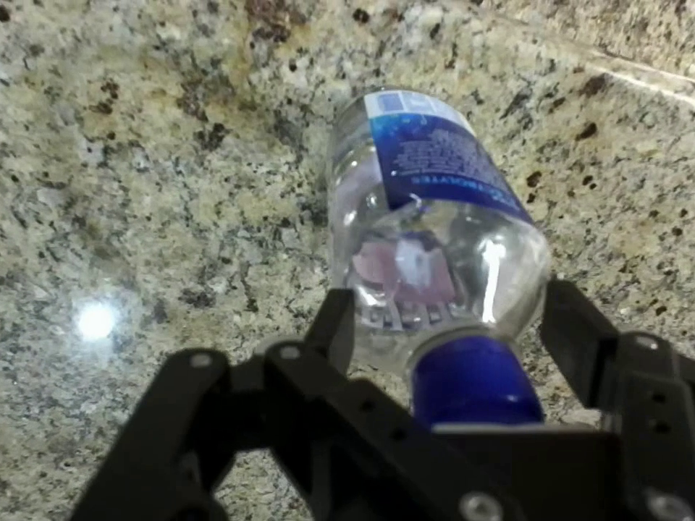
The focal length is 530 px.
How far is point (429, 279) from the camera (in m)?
0.15
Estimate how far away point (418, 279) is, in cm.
15.5
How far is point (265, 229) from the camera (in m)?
0.30
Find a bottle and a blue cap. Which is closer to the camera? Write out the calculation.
Bottle: pixel (438, 243), depth: about 15.6 cm
Blue cap: pixel (470, 382), depth: about 13.0 cm
Comparison: 13.0 < 15.6
Closer: blue cap
